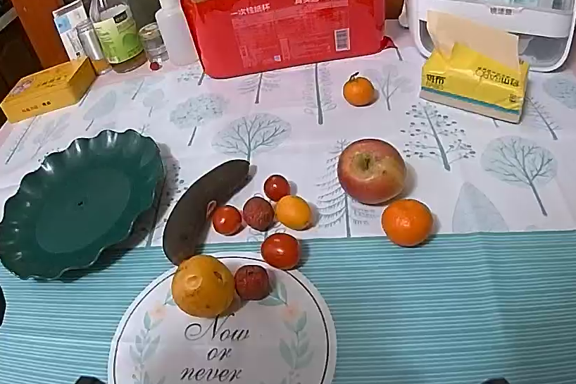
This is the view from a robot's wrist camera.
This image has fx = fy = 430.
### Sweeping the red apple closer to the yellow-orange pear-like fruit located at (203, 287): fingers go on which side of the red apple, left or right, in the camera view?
Right

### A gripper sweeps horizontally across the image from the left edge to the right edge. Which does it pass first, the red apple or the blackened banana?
The blackened banana

